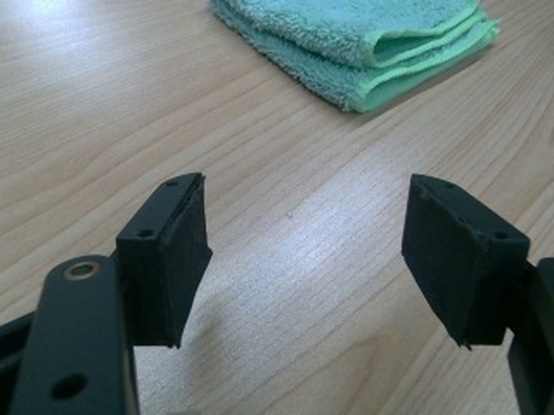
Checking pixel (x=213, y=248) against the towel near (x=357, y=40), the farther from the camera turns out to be the towel near (x=357, y=40).
